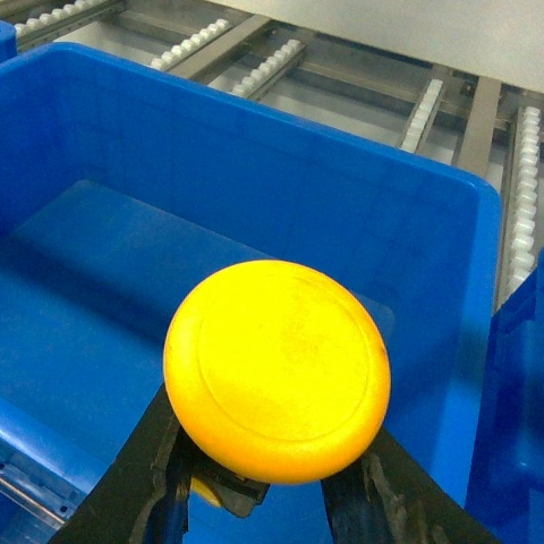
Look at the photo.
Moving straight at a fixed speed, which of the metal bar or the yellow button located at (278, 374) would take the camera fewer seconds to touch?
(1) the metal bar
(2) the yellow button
2
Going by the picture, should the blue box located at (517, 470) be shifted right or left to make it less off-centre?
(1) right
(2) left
2
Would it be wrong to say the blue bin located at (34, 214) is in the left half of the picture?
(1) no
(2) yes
1
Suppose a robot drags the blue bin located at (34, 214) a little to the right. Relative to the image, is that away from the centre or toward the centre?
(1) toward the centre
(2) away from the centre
1
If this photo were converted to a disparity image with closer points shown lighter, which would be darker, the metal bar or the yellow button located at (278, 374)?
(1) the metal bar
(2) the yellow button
1
